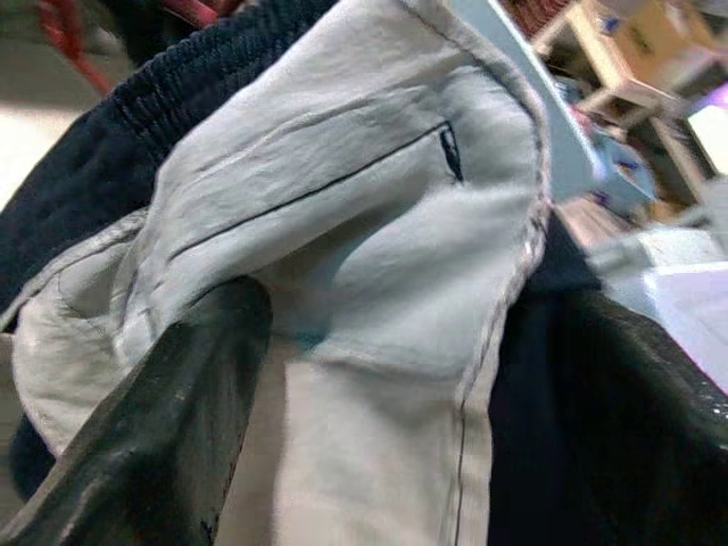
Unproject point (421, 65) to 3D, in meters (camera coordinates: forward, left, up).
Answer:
(0.083, -0.010, 0.037)

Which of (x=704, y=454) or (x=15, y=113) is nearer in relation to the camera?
(x=704, y=454)

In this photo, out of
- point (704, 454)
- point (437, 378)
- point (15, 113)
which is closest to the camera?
point (704, 454)

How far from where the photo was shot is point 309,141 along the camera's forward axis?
0.304 ft

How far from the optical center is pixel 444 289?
9.0 cm

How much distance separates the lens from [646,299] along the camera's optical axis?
274 mm

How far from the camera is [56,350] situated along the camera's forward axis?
0.371ft

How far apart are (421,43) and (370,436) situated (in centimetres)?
7.7

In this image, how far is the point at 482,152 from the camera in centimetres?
8.1

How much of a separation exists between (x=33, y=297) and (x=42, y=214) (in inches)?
0.93

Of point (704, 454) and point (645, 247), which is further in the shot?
point (645, 247)

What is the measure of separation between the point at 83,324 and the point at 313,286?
0.07m

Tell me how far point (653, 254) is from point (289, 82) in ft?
3.86

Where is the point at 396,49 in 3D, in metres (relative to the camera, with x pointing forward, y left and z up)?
(0.084, -0.006, 0.040)

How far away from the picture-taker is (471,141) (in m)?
0.08

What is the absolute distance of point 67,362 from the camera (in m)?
0.11

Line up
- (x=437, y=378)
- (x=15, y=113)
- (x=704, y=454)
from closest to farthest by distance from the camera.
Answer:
(x=704, y=454), (x=437, y=378), (x=15, y=113)

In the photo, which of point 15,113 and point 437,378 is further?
point 15,113

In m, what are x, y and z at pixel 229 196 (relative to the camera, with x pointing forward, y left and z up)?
(0.092, 0.027, 0.014)

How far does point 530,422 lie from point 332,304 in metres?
0.04

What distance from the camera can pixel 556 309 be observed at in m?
0.08

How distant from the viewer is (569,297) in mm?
82

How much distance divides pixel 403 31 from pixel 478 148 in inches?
1.03
